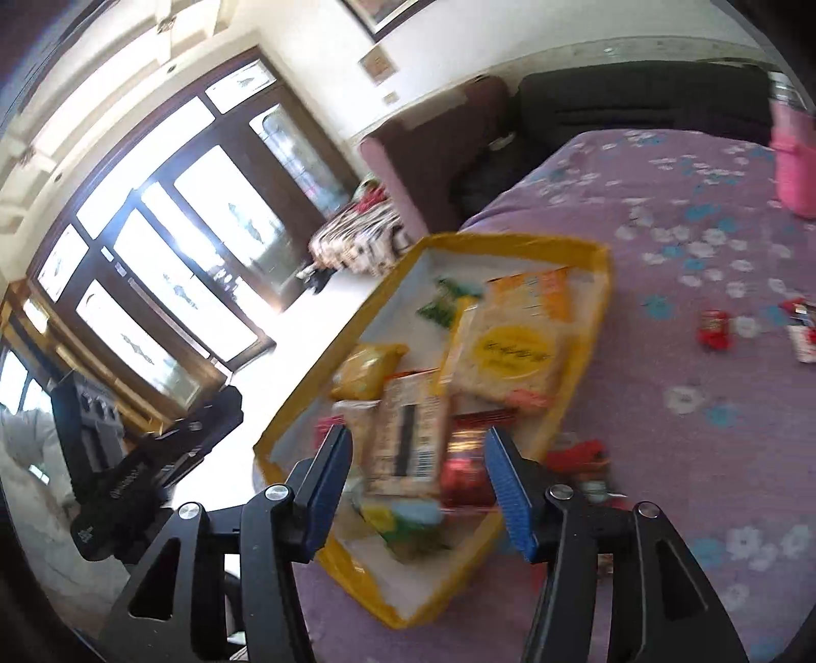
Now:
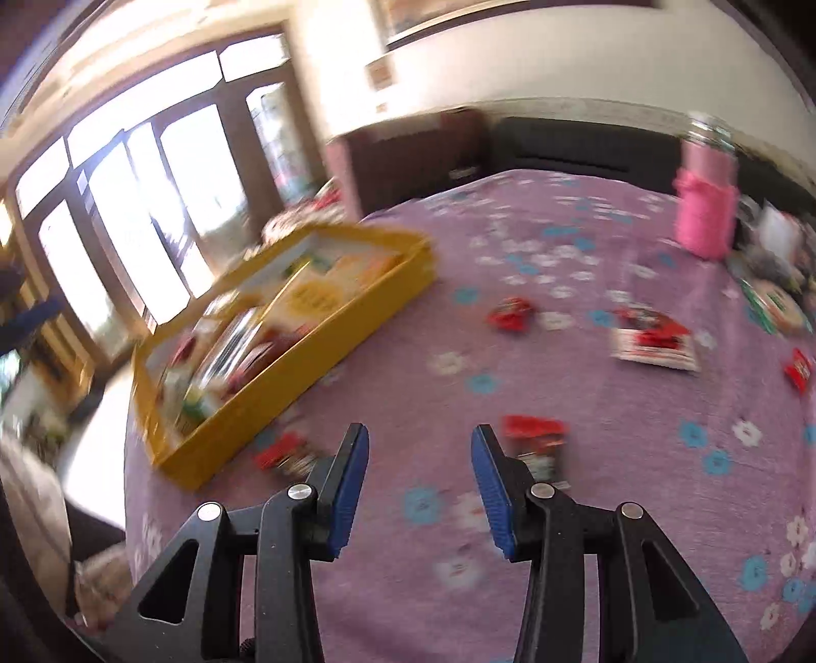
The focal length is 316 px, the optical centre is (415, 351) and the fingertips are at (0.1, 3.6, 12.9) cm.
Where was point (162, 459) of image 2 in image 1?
[404, 618]
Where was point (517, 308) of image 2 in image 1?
[718, 319]
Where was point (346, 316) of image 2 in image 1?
[581, 371]
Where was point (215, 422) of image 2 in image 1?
[476, 557]
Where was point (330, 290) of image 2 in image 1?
[526, 335]
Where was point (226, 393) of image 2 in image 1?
[447, 498]
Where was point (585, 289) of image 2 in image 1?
[750, 283]
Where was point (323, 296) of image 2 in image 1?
[522, 346]
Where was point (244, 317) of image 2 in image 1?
[402, 383]
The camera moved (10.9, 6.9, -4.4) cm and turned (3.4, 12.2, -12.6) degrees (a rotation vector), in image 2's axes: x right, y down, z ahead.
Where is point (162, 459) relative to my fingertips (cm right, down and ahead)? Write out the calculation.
In image 1: (404, 618)
Lens distortion: too large to triangulate
Depth ≈ 15.0 cm
Right of the camera ≈ -16.9 cm
Down from the camera ≈ 7.2 cm
From the fingertips = (right, down, depth) - fingertips = (-16.9, 7.2, 15.0) - (0.1, 3.6, 12.9) = (-17.0, 3.6, 2.1) cm
Is that point where the fingertips would close? no
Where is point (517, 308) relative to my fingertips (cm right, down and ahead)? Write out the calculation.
In image 1: (718, 319)
Lens distortion: too large to triangulate
Depth ≈ 23.7 cm
Right of the camera ≈ 8.0 cm
Down from the camera ≈ -3.4 cm
From the fingertips = (right, down, depth) - fingertips = (8.0, -3.4, 23.7) - (0.1, 3.6, 12.9) = (7.9, -7.0, 10.8) cm
Is that point where the fingertips would close? no
